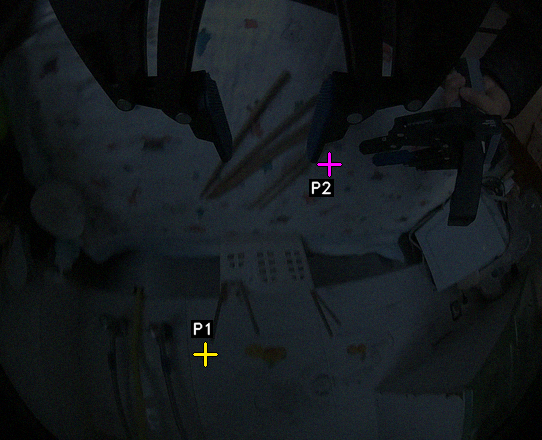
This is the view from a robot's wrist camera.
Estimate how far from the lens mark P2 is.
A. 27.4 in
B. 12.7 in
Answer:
B
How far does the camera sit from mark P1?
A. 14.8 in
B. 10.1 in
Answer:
A
